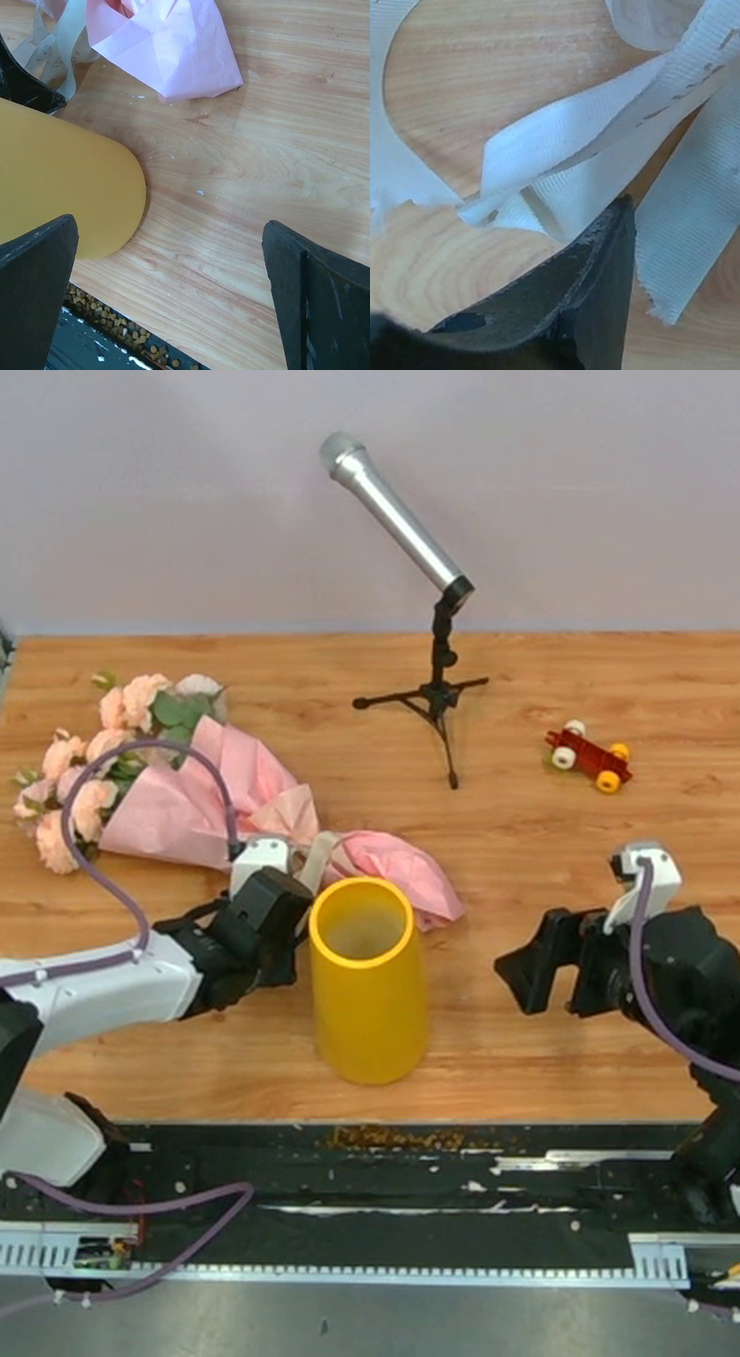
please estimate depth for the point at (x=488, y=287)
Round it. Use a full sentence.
The estimated depth of the point at (x=488, y=287) from the camera is 17 centimetres.
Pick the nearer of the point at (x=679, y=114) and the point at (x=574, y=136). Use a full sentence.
Comparing the point at (x=679, y=114) with the point at (x=574, y=136), the nearer to the camera is the point at (x=679, y=114).
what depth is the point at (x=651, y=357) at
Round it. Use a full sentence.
The z-distance from the camera to the point at (x=651, y=357) is 16 centimetres.
